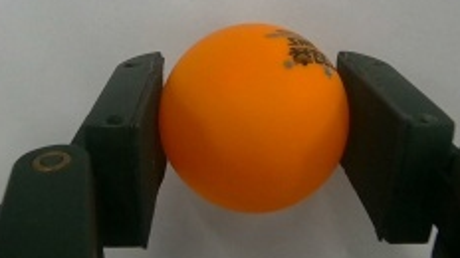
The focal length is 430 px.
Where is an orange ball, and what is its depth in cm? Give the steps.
Position in the image: (252, 108)
Edges: (187, 52), (321, 185)
Span in the image = √((321 − 187)² + (185 − 52)²) = 189 px
True span ≈ 3.9 cm
Depth = focal length × true span ÷ span in the image = 430 × 3.9 ÷ 189 = 8.9 cm
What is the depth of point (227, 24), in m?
0.13
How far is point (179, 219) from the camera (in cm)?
12.3
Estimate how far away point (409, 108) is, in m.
0.08
